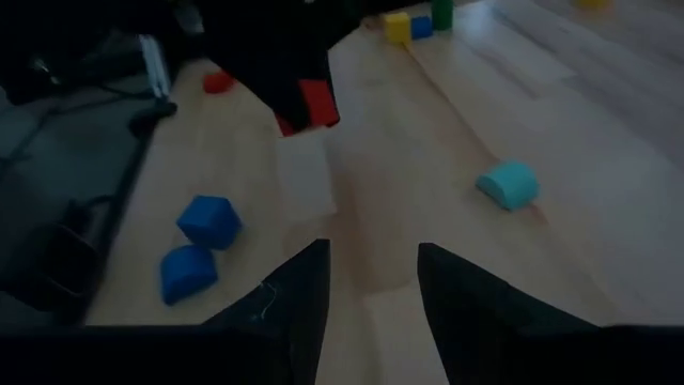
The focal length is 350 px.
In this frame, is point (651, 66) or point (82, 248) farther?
point (651, 66)

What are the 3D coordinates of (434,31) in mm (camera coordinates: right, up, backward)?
(126, 234, -493)

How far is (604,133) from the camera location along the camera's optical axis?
0.29 m

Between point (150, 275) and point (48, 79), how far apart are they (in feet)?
1.78

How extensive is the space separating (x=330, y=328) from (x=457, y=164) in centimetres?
17.1

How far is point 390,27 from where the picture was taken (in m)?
0.47

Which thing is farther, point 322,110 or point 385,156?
point 385,156

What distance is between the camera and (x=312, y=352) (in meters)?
0.08

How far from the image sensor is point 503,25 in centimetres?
46.8

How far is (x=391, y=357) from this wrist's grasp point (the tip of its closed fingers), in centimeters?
11.4

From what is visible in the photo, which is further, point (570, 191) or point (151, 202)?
point (151, 202)

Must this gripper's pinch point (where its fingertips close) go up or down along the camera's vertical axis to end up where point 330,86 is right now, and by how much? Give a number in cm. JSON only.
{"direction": "up", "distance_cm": 9.5}

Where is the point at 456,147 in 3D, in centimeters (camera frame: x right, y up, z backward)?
(9.9, 4.3, -31.1)

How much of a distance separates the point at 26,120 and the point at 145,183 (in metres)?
0.35

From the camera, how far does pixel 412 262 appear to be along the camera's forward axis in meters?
0.24

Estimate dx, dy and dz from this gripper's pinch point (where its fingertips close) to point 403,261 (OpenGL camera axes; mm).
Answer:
(29, -27, -129)

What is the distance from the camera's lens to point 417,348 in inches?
7.75

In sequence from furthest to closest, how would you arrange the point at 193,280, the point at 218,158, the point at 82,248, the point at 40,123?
1. the point at 40,123
2. the point at 218,158
3. the point at 82,248
4. the point at 193,280

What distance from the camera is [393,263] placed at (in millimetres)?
238

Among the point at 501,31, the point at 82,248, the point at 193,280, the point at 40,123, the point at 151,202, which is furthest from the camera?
the point at 40,123

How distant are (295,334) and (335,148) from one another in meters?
0.29

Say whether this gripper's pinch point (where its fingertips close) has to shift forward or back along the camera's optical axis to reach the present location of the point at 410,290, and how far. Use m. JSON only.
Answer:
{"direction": "forward", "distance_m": 0.113}

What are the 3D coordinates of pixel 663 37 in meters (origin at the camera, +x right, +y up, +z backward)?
(0.346, 0.172, -0.377)

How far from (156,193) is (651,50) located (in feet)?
1.75

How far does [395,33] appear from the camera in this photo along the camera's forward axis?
0.47 meters

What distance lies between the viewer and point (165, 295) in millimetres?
238

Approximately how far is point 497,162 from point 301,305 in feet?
0.87
